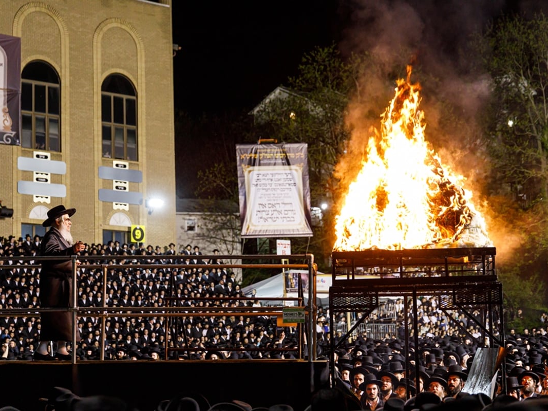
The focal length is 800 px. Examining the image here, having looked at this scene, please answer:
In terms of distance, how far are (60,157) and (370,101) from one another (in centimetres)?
1381

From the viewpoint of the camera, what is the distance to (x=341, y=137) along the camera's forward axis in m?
37.5

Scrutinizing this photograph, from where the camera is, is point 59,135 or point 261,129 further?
point 261,129

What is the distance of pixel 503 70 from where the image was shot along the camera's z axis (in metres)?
39.4

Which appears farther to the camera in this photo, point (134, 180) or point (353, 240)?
point (134, 180)

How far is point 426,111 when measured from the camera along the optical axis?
3607 centimetres

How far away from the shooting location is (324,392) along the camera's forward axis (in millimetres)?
5860

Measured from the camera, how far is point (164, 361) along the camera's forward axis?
801cm

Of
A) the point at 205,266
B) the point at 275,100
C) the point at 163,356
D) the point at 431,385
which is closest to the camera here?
the point at 205,266

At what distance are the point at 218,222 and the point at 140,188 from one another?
33.7ft

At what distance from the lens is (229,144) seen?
179ft

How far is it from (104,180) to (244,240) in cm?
1133

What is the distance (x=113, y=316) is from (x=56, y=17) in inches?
1073

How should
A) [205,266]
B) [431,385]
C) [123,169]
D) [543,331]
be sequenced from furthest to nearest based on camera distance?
[123,169] > [543,331] > [431,385] > [205,266]

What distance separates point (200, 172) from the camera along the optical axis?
41.0 meters

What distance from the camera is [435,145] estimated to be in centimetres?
3482

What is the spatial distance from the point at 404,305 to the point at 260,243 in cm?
3644

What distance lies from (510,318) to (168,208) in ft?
52.4

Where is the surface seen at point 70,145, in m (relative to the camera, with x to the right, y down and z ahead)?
(-8.34, -2.45, 32.90)

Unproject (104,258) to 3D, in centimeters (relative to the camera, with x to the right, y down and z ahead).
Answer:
(-162, 51, 771)

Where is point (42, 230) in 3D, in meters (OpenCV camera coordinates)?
(-9.12, 0.98, 31.71)

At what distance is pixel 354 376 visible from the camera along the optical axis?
1197 centimetres

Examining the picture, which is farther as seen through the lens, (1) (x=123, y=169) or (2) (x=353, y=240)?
(1) (x=123, y=169)
